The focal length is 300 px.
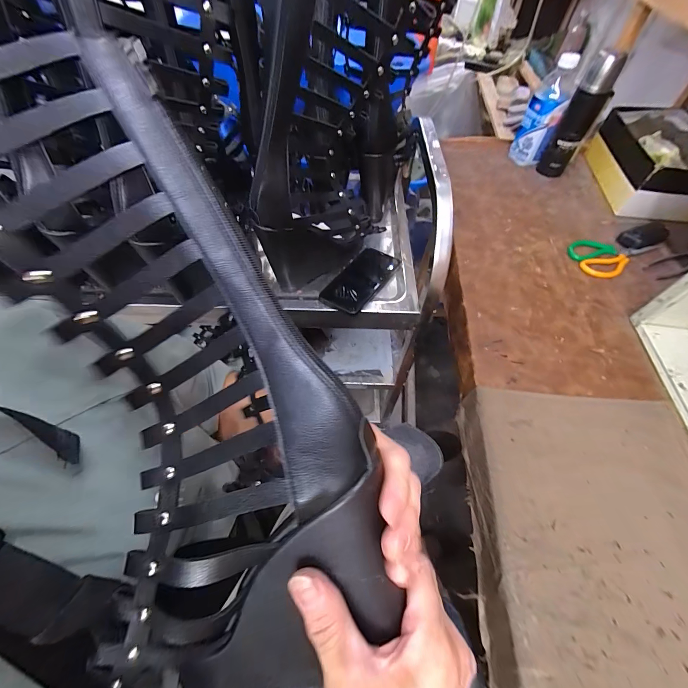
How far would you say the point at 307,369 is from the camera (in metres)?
0.171

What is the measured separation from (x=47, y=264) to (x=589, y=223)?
0.926 m

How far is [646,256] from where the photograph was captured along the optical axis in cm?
62.3

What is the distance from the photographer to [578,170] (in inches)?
31.85

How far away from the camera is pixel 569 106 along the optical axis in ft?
2.238

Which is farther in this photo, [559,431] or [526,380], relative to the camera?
[526,380]

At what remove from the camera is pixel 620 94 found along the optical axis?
0.940 m

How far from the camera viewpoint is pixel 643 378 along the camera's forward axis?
0.474 metres

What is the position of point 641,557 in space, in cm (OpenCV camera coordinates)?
(34.7, 24.9, 35.1)

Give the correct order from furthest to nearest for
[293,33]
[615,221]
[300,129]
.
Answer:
[615,221]
[300,129]
[293,33]

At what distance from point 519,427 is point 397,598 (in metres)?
0.338

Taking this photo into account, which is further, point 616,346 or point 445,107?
point 445,107

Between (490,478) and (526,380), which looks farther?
(526,380)

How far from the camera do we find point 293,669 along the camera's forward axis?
0.618 feet

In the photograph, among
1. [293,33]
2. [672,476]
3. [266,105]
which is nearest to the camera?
[293,33]

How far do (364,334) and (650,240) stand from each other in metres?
0.642

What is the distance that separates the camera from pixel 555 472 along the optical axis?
40.0 cm

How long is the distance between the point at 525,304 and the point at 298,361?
536 millimetres

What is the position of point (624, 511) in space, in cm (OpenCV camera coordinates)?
(35.2, 20.9, 37.6)

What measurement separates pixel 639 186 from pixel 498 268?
14.71 inches

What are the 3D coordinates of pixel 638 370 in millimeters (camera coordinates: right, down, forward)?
(472, 42, 481)

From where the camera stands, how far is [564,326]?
0.532m

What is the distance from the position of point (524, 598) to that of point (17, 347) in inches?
19.89
